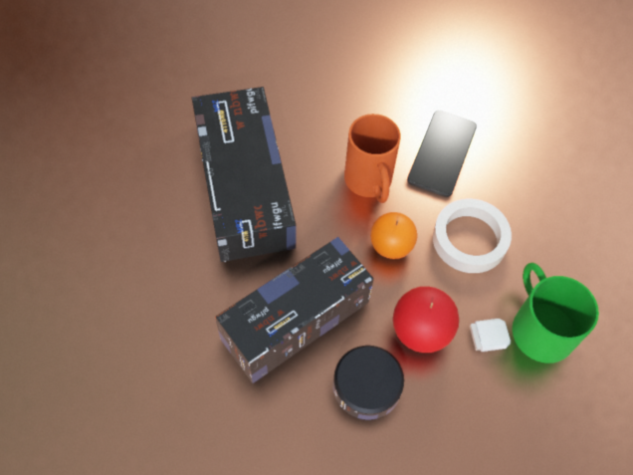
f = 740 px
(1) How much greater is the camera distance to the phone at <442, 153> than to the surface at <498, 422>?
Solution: Around 18.1 cm deeper.
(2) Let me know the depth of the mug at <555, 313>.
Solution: Looks like 95.9 cm.
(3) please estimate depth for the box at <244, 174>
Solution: Its depth is about 97.6 cm.
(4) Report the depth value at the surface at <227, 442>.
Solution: Looks like 87.3 cm.
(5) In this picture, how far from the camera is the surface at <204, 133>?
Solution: It's about 100.6 cm away.
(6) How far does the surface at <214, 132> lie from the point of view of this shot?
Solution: The camera is 100.8 cm from the surface at <214, 132>.
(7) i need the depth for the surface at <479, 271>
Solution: 98.6 cm from the camera.
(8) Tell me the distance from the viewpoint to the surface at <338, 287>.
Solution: Around 89.2 cm.
